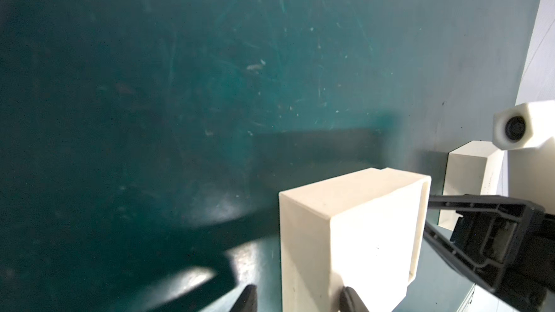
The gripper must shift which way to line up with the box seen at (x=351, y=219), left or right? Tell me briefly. Compared with the jaws, the box seen at (x=351, y=219) is off to the right.
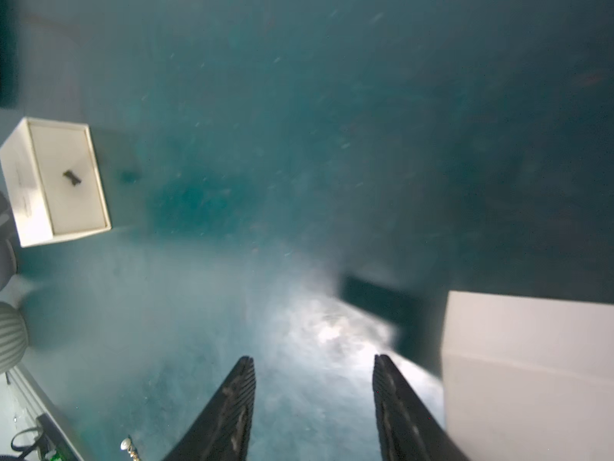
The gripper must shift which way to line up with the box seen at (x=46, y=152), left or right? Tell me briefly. Compared with the jaws, the box seen at (x=46, y=152) is off to the left.
